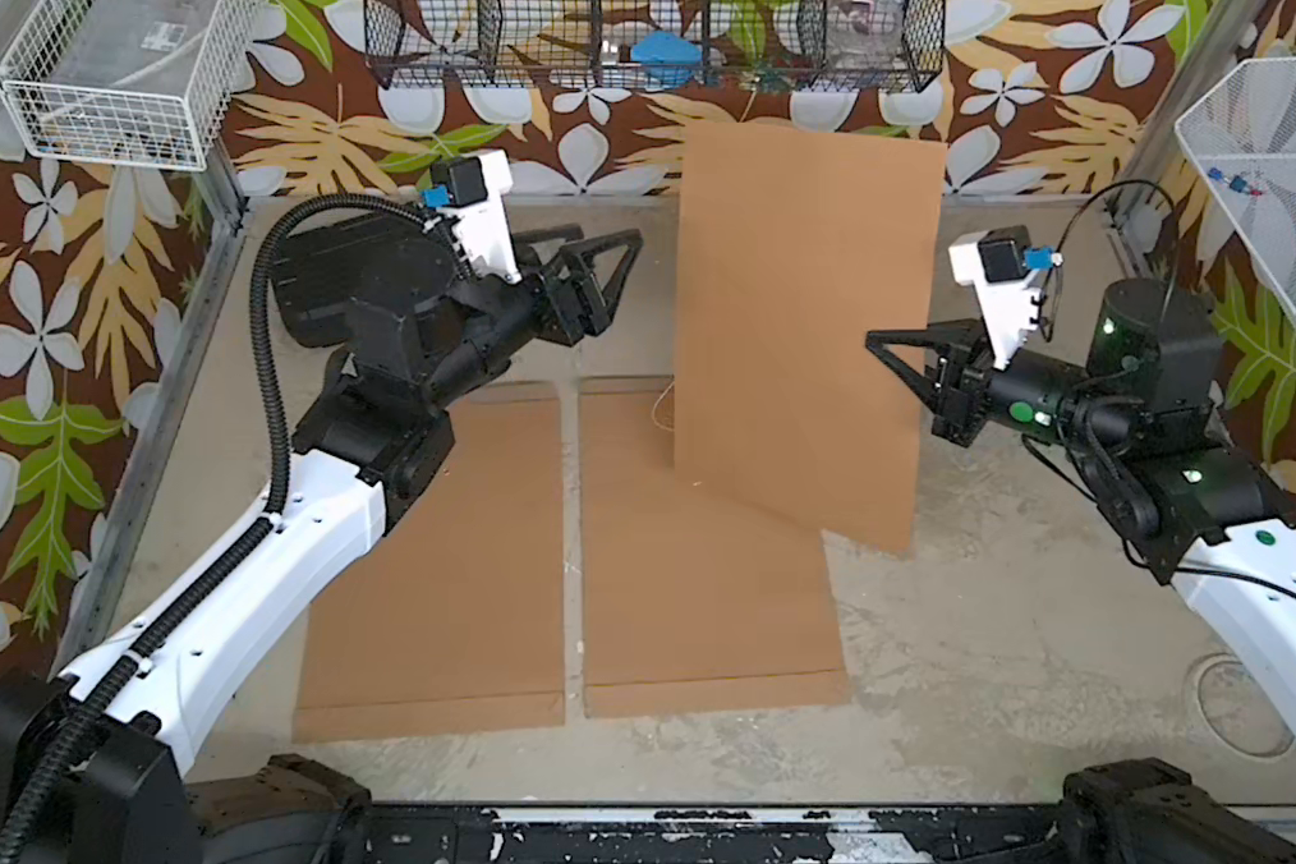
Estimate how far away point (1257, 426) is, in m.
1.002
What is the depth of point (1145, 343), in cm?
56.3
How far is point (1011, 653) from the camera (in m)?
0.872
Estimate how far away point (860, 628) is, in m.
0.890
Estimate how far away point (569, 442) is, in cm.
101.1
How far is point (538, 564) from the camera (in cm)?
93.1
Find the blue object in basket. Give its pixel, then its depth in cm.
(669, 60), 95.4 cm
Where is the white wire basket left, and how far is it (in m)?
(161, 8), 0.923 m
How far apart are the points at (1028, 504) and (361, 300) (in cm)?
73.3
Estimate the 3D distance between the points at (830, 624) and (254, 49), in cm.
89.4
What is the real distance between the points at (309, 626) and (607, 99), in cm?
68.0
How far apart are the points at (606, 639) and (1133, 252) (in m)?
0.872
